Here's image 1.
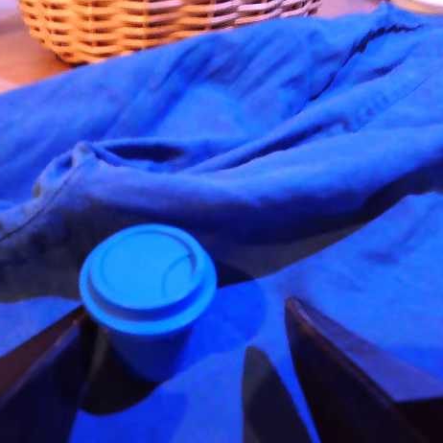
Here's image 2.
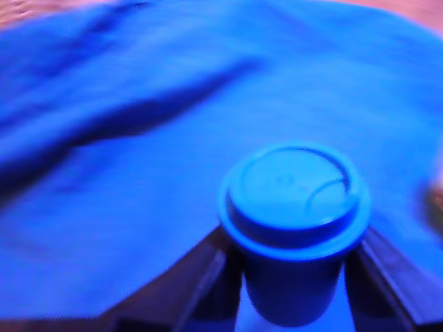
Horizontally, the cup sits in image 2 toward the right.
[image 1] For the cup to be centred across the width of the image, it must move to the right.
